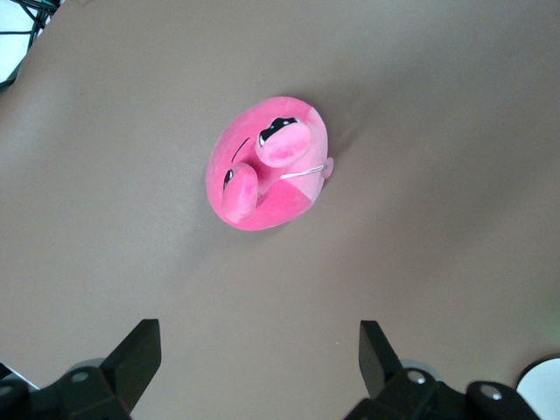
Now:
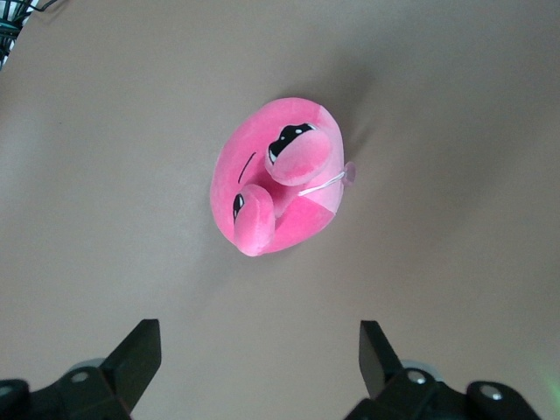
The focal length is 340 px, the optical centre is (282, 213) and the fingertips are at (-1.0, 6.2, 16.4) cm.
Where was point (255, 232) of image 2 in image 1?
[238, 200]
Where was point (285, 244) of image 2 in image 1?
[266, 222]
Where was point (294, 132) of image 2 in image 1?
[282, 123]
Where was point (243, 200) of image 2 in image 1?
[233, 174]
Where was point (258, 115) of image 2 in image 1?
[256, 108]
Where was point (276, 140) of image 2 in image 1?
[267, 128]
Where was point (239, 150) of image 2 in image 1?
[236, 135]
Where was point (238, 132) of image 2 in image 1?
[237, 120]
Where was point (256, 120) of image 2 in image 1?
[254, 112]
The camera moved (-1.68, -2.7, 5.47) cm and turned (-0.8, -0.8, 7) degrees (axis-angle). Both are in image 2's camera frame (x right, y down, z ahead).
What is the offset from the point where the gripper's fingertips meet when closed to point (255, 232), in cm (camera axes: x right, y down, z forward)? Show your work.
In image 1: (238, 200)
Lens distortion: small
With the camera's turn undone = (238, 200) rotated by (0.8, 0.8, -7) degrees = (241, 200)
Disparity in y = 200 - 232 = -32 px
Pixels from centre = 200 - 213 = -13 px
Depth = (focal length * move down - pixels from centre * move ahead) / disparity = (340 * (-2.7) - (-13) * 5.47) / (-32) = (-918 - (-71.11)) / (-32) = -846.89 / (-32) = 26.5 cm
Right of the camera = (x - centre x) * depth / focal length = (255 - 282) * 26.5 / 340 = -2.1 cm
Down from the camera = (y - centre y) * depth / focal length = (232 - 213) * 26.5 / 340 = 1.5 cm
From the fingertips = (right, down, depth) - fingertips = (-2.1, 1.5, 26.5) - (-1.0, 6.2, 16.4) = (-1.1, -4.7, 10.1) cm
Would closing now pinch that exact spot? no
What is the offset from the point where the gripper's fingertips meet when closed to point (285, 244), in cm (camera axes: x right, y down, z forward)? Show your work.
In image 1: (266, 222)
Lens distortion: small
With the camera's turn undone = (266, 222) rotated by (0.8, 0.8, -7) degrees = (272, 219)
Disparity in y = 219 - 244 = -25 px
Pixels from centre = 219 - 213 = 6 px
Depth = (focal length * move down - pixels from centre * move ahead) / disparity = (340 * (-2.7) - 6 * 5.47) / (-25) = (-918 - 32.82) / (-25) = -950.82 / (-25) = 38.0 cm
Right of the camera = (x - centre x) * depth / focal length = (285 - 282) * 38.0 / 340 = 0.3 cm
Down from the camera = (y - centre y) * depth / focal length = (244 - 213) * 38.0 / 340 = 3.5 cm
From the fingertips = (right, down, depth) - fingertips = (0.3, 3.5, 38.0) - (-1.0, 6.2, 16.4) = (1.3, -2.7, 21.6) cm
Would closing now pinch that exact spot? no
